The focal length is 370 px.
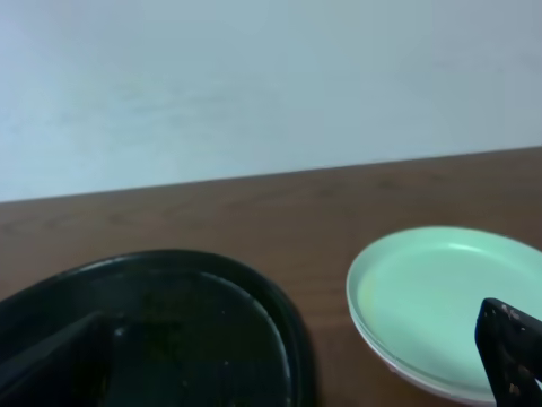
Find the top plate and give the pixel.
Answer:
(478, 296)

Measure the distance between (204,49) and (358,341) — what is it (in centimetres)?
44.7

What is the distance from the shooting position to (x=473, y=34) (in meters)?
0.495

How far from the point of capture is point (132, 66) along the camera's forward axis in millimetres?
558

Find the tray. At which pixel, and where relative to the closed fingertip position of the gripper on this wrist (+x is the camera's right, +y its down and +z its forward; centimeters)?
[171, 322], offset (-9.8, 7.9, 25.9)

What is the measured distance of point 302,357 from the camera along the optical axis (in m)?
0.287

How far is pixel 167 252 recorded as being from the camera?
43.3 cm

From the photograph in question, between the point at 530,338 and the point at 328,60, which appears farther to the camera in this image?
the point at 328,60

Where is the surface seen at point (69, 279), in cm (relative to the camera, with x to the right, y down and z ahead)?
(-22.5, 8.5, 41.7)

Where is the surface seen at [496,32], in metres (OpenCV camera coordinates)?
(0.312, -0.237, 0.490)

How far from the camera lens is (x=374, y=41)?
51.1 centimetres

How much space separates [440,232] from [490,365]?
0.998 ft

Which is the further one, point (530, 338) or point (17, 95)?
point (17, 95)

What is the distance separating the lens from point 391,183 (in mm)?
531

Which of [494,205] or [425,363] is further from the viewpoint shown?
[494,205]

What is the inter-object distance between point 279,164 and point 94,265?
1.038ft

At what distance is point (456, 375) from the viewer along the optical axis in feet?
0.848

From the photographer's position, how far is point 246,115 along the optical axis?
579mm

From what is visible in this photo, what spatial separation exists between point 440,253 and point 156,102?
18.26 inches
